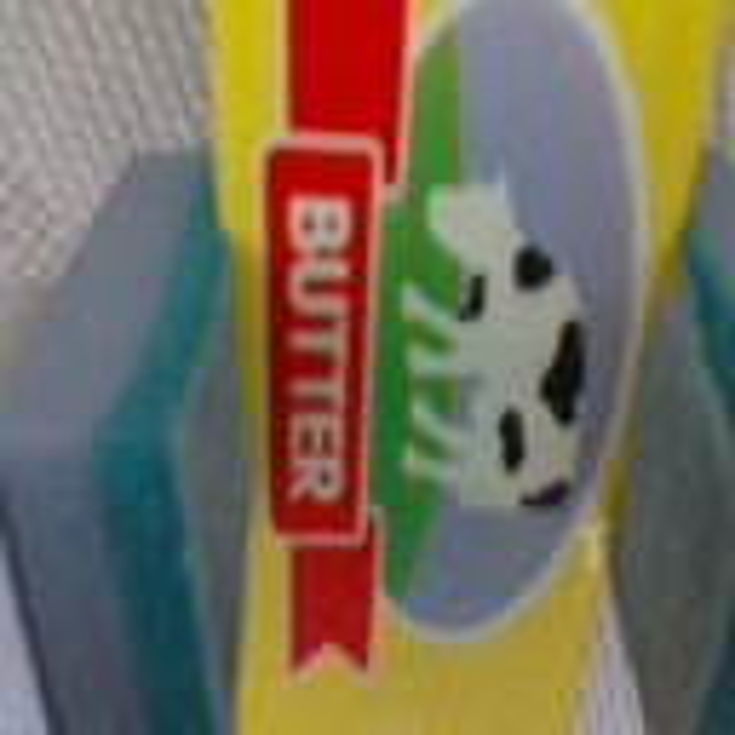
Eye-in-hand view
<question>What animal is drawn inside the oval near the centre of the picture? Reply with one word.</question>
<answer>Cow</answer>
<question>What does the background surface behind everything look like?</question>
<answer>It is a pale, whitish surface with a woven or mesh-like texture.</answer>
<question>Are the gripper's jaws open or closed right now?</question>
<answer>Closed on an object</answer>
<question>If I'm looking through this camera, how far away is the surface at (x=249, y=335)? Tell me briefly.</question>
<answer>Somewhere near 6.3cm.</answer>
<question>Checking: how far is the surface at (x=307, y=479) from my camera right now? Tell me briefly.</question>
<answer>Roughly 6.7cm.</answer>
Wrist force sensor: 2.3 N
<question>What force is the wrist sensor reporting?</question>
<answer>The wrist sensor is reporting a force of 2.3 N.</answer>
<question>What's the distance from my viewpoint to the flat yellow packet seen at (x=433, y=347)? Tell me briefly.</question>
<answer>Roughly 6.2cm.</answer>
